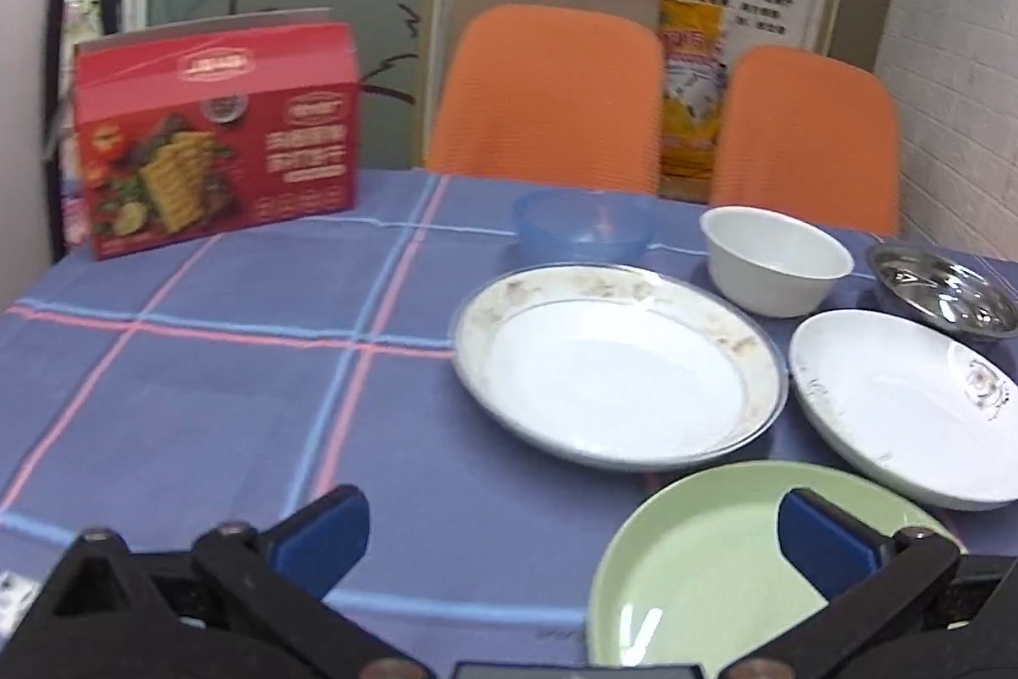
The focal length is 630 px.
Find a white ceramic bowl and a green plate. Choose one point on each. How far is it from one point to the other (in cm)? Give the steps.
White ceramic bowl: at (773, 275), depth ≈ 39.5 cm
Green plate: at (694, 580), depth ≈ 23.8 cm
Gap in the image plane ≈ 15.9 cm
Depth gap = 39.5 − 23.8 = 15.7 cm
Straight-line distance = √(gap in the image plane² + depth gap²) = √(15.9² + 15.7²) = 22.3 cm
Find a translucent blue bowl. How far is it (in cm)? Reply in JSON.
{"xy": [591, 218], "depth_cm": 47.7}
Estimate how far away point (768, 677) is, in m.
0.060
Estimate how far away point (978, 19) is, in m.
0.930
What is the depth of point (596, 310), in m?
0.386
